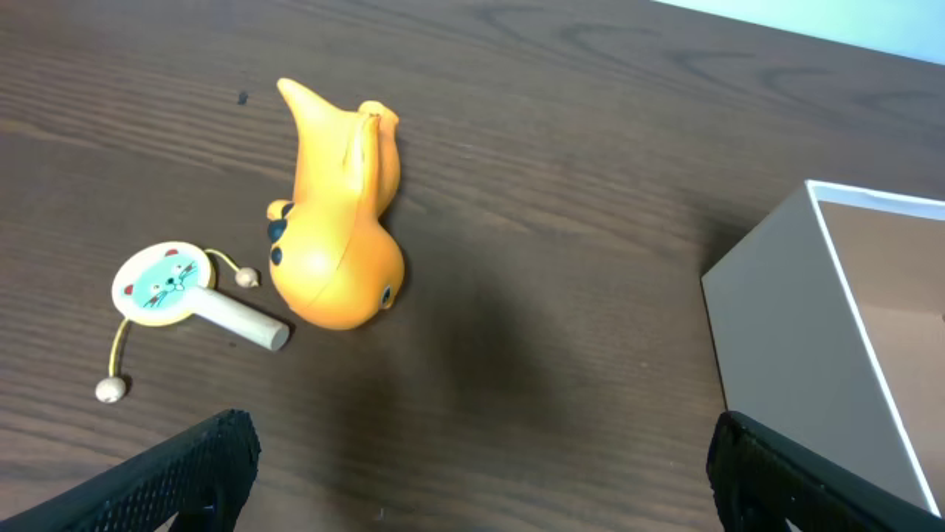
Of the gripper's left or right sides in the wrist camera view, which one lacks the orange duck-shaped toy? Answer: right
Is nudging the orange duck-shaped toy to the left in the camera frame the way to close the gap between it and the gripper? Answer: no
